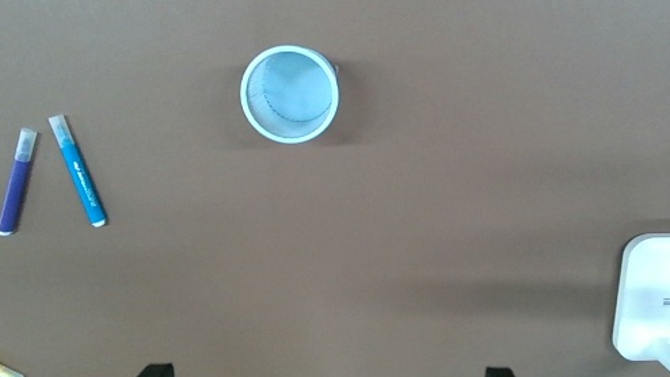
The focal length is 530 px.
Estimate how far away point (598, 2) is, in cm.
55.8
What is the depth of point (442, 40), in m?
0.566
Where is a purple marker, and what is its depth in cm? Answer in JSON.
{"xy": [16, 187], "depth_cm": 59.6}
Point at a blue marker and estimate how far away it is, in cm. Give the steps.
Location: (71, 152)
Endpoints: (55, 115), (101, 225)
Span in pixels = sqrt((101 - 55)**2 + (225 - 115)**2) = 119 px
Actual span ~ 13.3 cm
Distance = focal length * actual span / span in pixels = 530 * 13.3 / 119 = 59.2 cm
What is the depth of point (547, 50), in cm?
57.1
